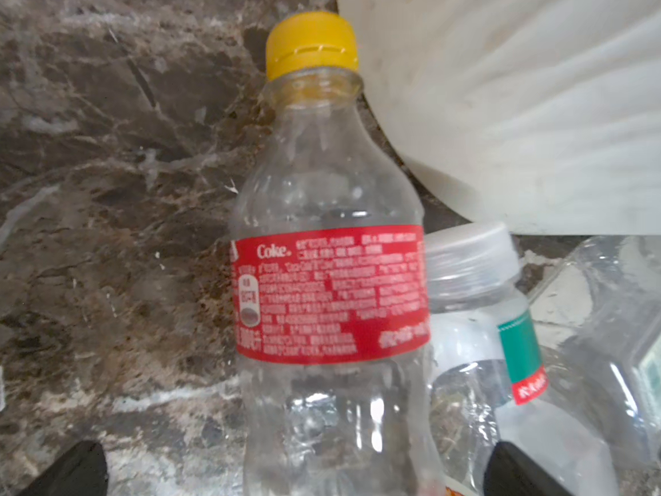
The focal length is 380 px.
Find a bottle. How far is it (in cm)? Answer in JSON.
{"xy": [342, 492], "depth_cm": 10.4}
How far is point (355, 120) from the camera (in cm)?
12.0
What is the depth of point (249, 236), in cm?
10.5
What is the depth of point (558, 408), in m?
0.14
